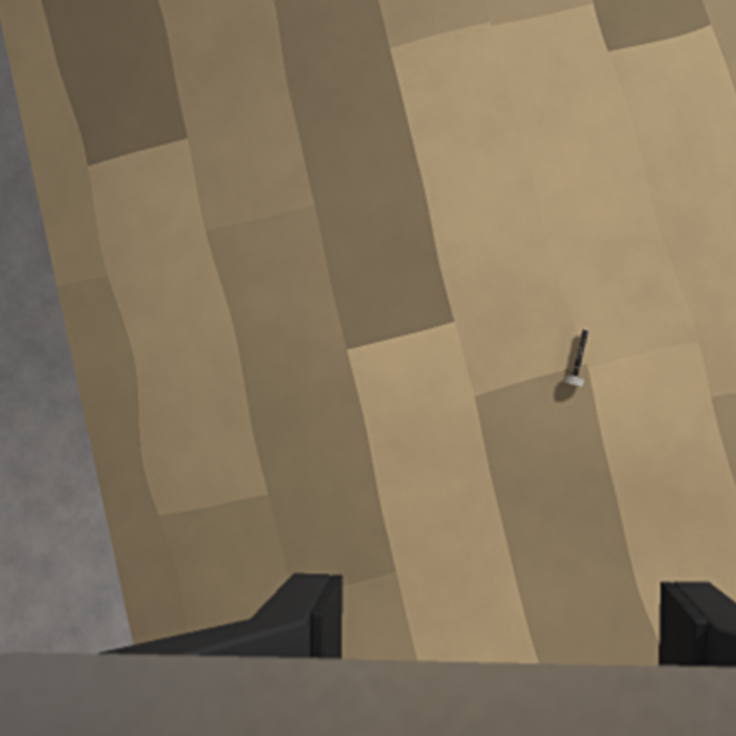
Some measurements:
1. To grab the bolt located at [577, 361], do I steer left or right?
Right.
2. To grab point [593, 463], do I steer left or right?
Right.
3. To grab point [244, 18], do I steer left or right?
Left.
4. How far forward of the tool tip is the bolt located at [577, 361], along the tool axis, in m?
Approximately 0.22 m.
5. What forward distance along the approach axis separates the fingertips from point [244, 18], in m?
Approximately 0.24 m.
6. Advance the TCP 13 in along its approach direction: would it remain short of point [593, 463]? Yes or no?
No.
